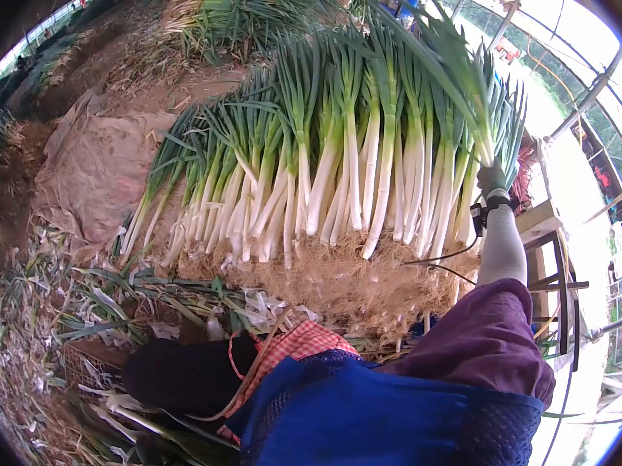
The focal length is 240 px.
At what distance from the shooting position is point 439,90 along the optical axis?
1.754 ft

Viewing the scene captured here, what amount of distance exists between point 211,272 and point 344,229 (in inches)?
19.20

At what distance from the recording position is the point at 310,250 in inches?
22.59

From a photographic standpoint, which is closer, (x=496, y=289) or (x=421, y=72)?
(x=496, y=289)

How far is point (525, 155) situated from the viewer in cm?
90.2

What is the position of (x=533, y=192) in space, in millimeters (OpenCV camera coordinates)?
(1346, -260, 958)

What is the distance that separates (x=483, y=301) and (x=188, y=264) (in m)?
0.839

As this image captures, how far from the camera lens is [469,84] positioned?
0.423m

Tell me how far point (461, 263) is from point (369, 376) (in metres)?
0.474

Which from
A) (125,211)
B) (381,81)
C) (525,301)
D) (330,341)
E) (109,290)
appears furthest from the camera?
(125,211)

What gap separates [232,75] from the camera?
1.323 m

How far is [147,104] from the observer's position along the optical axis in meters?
1.093

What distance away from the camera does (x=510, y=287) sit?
221 mm

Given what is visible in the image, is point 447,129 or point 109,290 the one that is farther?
point 109,290

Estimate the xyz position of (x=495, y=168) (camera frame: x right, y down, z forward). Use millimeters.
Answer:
(450, -160, 438)

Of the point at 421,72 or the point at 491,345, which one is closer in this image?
the point at 491,345

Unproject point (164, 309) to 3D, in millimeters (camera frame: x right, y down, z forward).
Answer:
(-578, 301, 782)

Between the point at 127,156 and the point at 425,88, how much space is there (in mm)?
1416

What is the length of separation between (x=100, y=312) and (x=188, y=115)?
1.097 meters

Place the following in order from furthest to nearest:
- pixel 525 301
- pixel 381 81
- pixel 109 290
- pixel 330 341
pixel 109 290 → pixel 381 81 → pixel 330 341 → pixel 525 301

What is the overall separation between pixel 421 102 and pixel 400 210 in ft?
1.096

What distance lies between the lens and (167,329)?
75.7 cm

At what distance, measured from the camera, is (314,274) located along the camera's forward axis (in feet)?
2.095
